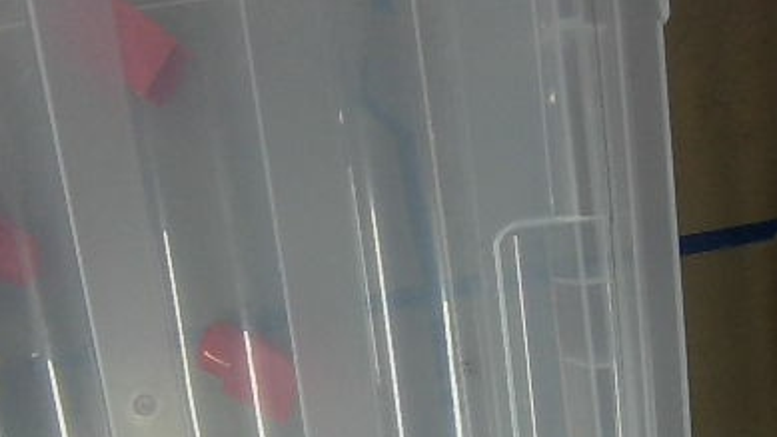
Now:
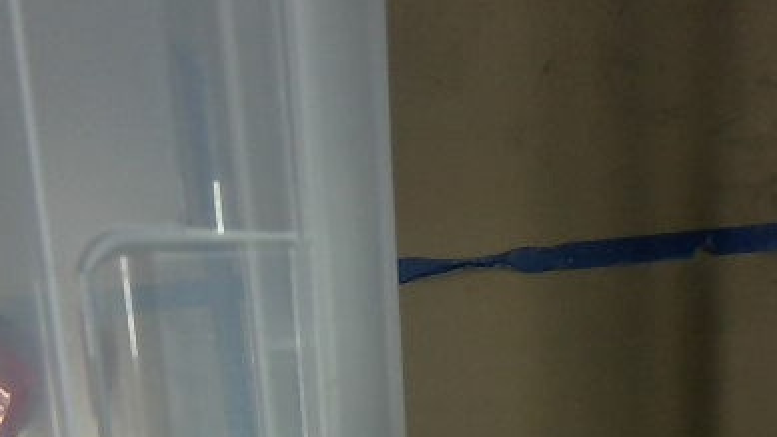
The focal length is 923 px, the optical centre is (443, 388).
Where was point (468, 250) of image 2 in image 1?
hidden
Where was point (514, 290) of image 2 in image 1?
hidden
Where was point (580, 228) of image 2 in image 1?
[691, 224]
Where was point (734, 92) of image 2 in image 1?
out of view
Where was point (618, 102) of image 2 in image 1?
[711, 132]
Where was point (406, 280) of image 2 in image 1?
hidden
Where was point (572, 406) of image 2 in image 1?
[694, 356]
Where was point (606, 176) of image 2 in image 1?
[707, 185]
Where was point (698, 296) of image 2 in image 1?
out of view
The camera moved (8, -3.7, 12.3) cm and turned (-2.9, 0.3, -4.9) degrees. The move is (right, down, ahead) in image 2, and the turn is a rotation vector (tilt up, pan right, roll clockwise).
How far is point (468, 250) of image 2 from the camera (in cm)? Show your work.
In image 1: hidden, so can't triangulate
Estimated depth ~ 34.0 cm
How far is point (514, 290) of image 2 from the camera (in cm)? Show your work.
In image 1: hidden, so can't triangulate
Estimated depth ~ 34.4 cm
